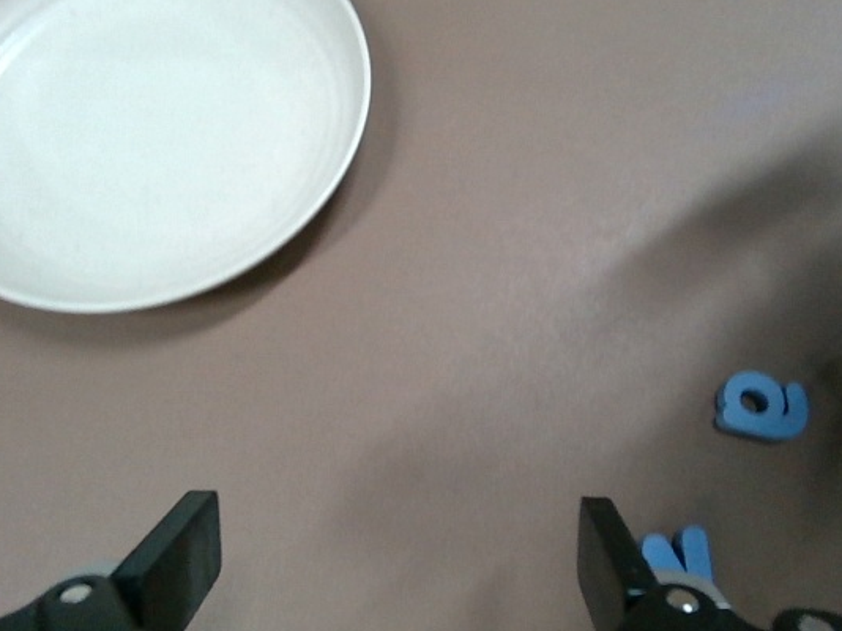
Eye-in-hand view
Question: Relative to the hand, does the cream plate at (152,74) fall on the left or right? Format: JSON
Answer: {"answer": "left"}

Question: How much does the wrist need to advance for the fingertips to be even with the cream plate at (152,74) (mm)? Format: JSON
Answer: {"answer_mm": 133}

